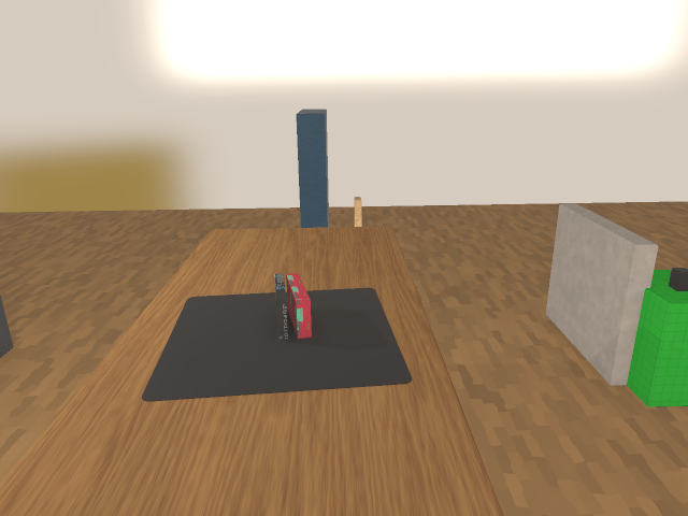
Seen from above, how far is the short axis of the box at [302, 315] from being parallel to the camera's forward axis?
around 76 degrees
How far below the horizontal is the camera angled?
around 19 degrees
